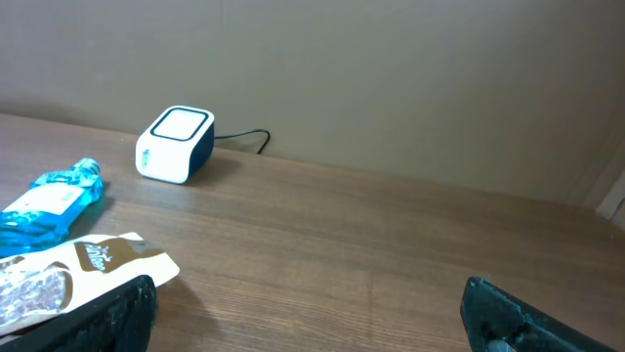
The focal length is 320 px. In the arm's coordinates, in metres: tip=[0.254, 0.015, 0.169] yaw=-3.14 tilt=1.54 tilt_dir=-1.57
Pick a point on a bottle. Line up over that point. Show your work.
Bottle: at (40, 215)
Spot straight below the gripper: below the picture
Offset right in the picture ~ -0.267 m
Offset up in the picture ~ 0.204 m
Picture right, in the arm's axes = (cos(yaw), sin(yaw)) = (cos(-3.14), sin(-3.14)) = (-1.000, -0.002)
Picture up, in the arm's axes = (-sin(yaw), cos(yaw)) = (0.002, -1.000)
Move = offset right * picture right + offset up * picture up = -0.267 * (-1.000, -0.002) + 0.204 * (0.002, -1.000) = (0.267, -0.203) m
Target = tip + move = (0.254, 0.015) + (0.267, -0.203) = (0.521, -0.188) m
Distance to move = sqrt(0.267**2 + (-0.203)**2) = 0.335 m
Lined up before moving (within 0.02 m)? 0.335 >= 0.02, so no
